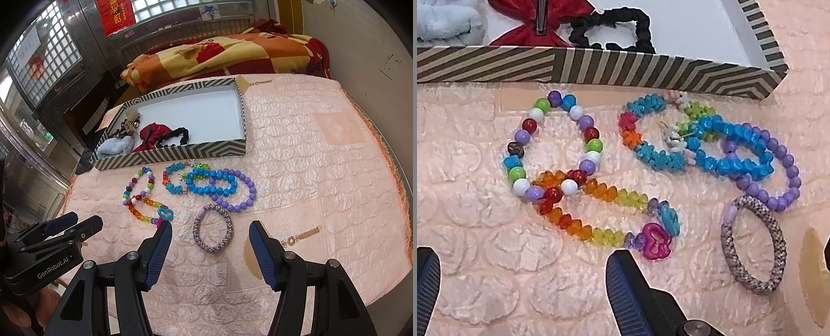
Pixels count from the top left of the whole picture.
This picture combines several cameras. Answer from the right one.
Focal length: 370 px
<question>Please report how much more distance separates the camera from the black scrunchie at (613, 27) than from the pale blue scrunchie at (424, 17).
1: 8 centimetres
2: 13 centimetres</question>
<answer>1</answer>
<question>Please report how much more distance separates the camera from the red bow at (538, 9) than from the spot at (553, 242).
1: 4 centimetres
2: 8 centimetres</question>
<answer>1</answer>
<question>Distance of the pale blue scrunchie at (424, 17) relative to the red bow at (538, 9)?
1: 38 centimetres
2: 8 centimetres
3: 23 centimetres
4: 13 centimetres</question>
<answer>2</answer>
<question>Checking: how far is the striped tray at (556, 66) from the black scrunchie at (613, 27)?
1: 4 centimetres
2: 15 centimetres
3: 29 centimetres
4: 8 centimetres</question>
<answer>4</answer>
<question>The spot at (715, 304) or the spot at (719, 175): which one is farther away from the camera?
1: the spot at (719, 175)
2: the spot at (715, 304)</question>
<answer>1</answer>
